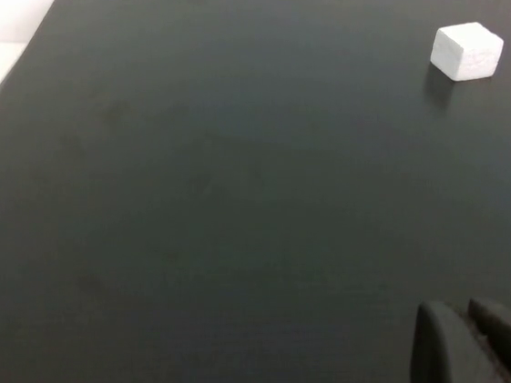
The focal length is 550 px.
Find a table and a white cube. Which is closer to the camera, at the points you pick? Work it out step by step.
Table: pixel (183, 203), depth ~ 29.4 cm
White cube: pixel (468, 50), depth ~ 39.6 cm
Comparison: 29.4 < 39.6
Closer to the camera: table
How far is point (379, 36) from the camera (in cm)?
47.0
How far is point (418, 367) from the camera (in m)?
0.104
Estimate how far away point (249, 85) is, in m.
0.399
